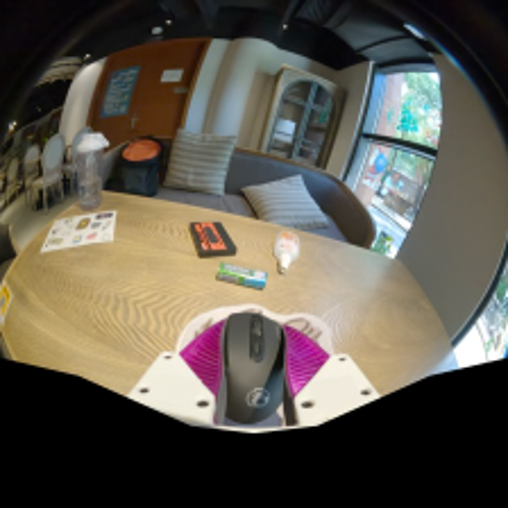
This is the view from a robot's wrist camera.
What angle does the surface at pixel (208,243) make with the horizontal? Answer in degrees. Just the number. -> 1
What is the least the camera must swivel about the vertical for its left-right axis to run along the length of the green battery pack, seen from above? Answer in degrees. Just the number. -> 5
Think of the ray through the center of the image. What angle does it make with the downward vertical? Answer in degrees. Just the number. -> 57
